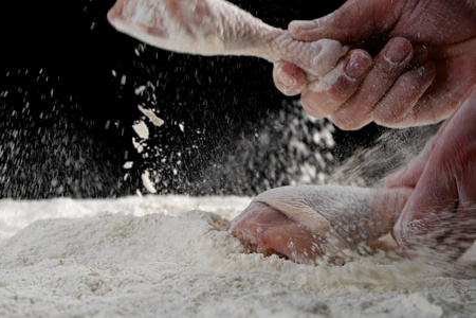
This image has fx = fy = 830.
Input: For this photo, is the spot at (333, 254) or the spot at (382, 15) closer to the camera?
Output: The spot at (333, 254).
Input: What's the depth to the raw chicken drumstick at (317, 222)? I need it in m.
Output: 0.444 m.
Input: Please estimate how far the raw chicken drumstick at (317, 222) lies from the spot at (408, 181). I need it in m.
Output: 0.075 m.
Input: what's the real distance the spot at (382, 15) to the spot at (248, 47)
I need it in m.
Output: 0.100 m.
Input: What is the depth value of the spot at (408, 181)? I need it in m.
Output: 0.486 m.
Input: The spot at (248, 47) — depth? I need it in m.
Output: 0.458 m.
